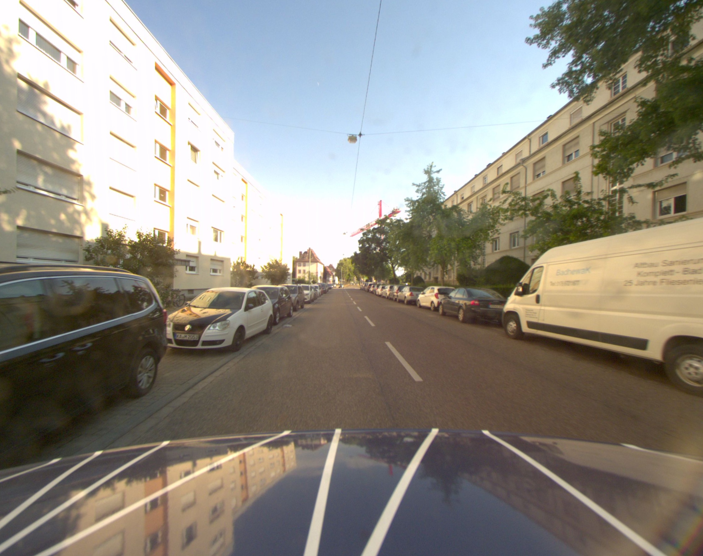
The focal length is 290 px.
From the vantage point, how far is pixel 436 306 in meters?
16.5

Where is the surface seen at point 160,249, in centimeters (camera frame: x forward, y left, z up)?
(1289, 887, 133)

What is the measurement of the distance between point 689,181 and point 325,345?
69.3 feet

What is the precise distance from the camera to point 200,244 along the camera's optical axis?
22037mm

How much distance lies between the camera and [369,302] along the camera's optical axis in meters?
23.5

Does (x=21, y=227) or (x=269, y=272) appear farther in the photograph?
(x=269, y=272)

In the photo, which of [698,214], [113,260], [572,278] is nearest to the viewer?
[572,278]

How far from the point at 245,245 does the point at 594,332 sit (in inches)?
1495

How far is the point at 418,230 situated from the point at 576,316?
75.1 ft

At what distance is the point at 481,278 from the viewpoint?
24.9m

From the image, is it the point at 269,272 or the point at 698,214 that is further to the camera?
the point at 269,272

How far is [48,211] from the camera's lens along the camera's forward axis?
1096 cm

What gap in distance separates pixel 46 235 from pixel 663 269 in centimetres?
1832

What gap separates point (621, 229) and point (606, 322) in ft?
28.2

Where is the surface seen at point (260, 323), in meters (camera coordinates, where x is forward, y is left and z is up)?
(7.87, 2.57, -1.28)

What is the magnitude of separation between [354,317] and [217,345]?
8411 mm

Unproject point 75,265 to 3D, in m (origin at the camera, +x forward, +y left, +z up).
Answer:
(12.28, 12.39, 0.57)

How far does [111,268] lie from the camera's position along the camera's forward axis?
1256 cm

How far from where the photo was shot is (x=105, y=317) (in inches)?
152

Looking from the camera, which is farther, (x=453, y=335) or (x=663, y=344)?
(x=453, y=335)

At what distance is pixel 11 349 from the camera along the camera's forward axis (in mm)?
2324

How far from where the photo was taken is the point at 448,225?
25.5 m

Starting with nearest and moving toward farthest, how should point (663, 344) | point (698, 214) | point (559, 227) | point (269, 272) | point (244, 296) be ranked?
point (663, 344) < point (244, 296) < point (559, 227) < point (698, 214) < point (269, 272)
